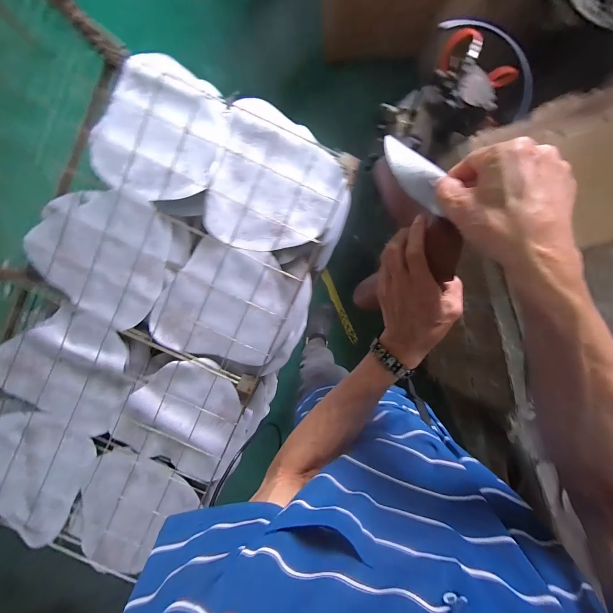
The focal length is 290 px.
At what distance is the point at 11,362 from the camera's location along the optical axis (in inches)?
28.02

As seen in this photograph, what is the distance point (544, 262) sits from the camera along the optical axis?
0.204 meters

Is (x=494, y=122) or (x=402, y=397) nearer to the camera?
(x=402, y=397)

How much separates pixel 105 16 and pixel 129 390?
81.27 inches

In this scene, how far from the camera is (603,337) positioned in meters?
0.224

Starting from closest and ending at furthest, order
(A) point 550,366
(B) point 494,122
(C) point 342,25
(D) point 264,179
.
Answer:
(A) point 550,366 → (D) point 264,179 → (B) point 494,122 → (C) point 342,25

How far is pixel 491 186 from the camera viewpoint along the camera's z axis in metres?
0.224

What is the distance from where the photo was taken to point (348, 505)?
0.303 metres

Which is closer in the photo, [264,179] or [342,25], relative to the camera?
[264,179]

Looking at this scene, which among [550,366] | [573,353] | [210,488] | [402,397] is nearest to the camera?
[573,353]

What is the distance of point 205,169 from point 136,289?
33.3 cm

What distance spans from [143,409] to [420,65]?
5.240ft

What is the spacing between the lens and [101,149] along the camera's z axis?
712 millimetres

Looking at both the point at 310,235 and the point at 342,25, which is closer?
the point at 310,235

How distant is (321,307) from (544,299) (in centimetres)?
117.1

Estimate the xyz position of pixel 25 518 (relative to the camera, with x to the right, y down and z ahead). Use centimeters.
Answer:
(-73.5, 55.6, 75.9)

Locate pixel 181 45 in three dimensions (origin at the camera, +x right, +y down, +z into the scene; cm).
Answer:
(-60.2, -125.9, 139.7)

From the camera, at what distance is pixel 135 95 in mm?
674

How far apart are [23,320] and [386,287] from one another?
0.955 metres

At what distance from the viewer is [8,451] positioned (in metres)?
0.743

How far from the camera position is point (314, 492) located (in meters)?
0.306

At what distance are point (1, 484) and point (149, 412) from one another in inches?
17.17

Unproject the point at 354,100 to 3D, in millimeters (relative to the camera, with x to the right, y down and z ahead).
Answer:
(227, -965, 1360)
